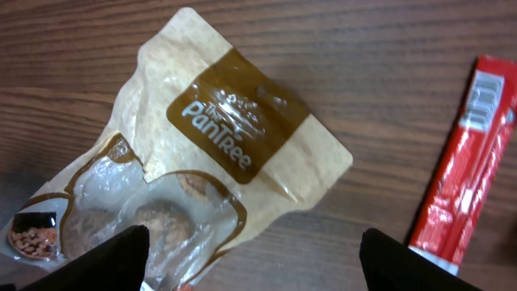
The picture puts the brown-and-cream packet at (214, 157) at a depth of 16 centimeters.
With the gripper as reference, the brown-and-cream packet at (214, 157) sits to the left.
